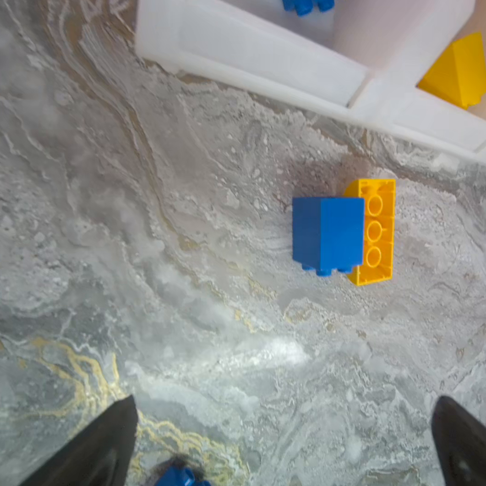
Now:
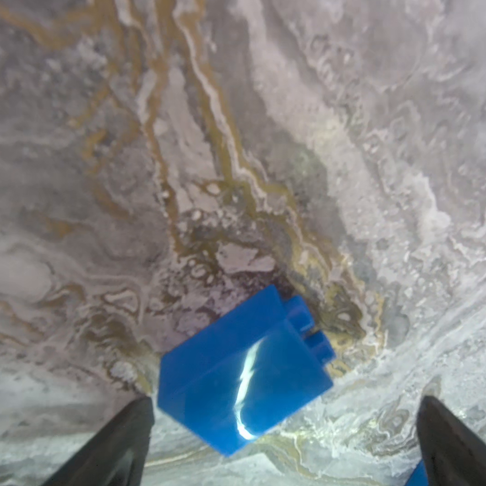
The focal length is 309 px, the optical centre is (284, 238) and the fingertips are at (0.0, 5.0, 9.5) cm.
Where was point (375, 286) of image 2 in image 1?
[230, 443]
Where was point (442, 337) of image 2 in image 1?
[285, 453]
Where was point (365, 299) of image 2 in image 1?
[227, 451]
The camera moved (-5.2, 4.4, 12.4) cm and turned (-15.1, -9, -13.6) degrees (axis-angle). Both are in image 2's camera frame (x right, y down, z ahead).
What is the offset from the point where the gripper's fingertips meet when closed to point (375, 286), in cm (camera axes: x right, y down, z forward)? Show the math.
Same point in image 1: (230, 443)
Lens distortion: small
With the camera's turn undone = (230, 443) rotated by (15.1, 9, 13.6) degrees = (251, 329)
Parallax in x = 251 - 375 = -124 px
Pixels from centre = 251 - 284 = -33 px
Depth = (focal length * move right - pixels from centre * move ahead) / parallax = (309 * (-5.2) - (-33) * 12.4) / (-124) = (-1606.8 - (-409.2)) / (-124) = -1197.6 / (-124) = 9.7 cm
Right of the camera = (x - centre x) * depth / focal length = (375 - 284) * 9.7 / 309 = 2.9 cm
Down from the camera = (y - centre y) * depth / focal length = (286 - 238) * 9.7 / 309 = 1.5 cm
From the fingertips = (right, down, depth) - fingertips = (2.9, 1.5, 9.7) - (0.0, 5.0, 9.5) = (2.9, -3.5, 0.2) cm
Between the fingers? no
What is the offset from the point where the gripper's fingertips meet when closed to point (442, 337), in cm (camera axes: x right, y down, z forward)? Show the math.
Same point in image 1: (285, 453)
Lens distortion: small
With the camera's turn undone = (285, 453) rotated by (15.1, 9, 13.6) degrees = (295, 350)
Parallax in x = 295 - 442 = -147 px
Pixels from centre = 295 - 284 = 11 px
Depth = (focal length * move right - pixels from centre * move ahead) / parallax = (309 * (-5.2) - 11 * 12.4) / (-147) = (-1606.8 - 136.4) / (-147) = -1743.2 / (-147) = 11.9 cm
Right of the camera: about 6.1 cm
Down from the camera: about 3.6 cm
From the fingertips = (right, down, depth) - fingertips = (6.1, 3.6, 11.9) - (0.0, 5.0, 9.5) = (6.1, -1.4, 2.4) cm
Between the fingers? no
